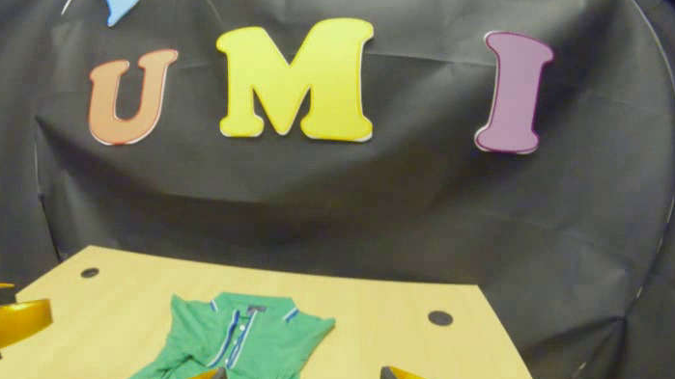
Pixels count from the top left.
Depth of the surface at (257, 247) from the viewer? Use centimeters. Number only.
73.0
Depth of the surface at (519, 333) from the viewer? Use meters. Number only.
0.583
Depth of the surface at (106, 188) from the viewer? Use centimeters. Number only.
72.6
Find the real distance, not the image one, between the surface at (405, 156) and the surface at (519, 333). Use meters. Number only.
0.552
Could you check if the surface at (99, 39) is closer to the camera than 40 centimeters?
Nope
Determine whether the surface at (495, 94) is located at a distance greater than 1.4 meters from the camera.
Nope
